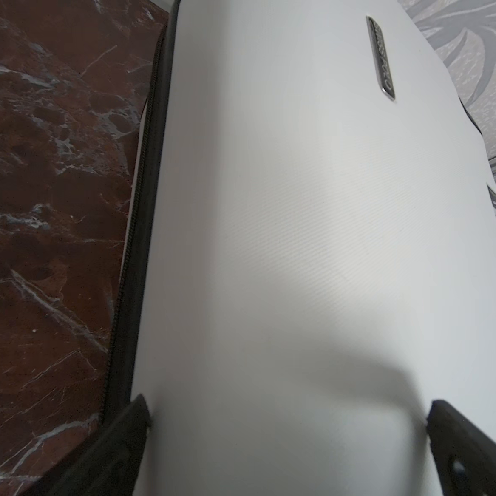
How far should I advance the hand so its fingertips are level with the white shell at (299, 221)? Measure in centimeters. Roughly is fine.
3cm
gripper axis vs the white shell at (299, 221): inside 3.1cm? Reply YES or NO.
NO
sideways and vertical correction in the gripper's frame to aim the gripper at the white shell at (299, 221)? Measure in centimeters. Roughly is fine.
1cm to the right and 5cm up
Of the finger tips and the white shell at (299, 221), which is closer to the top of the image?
the white shell at (299, 221)
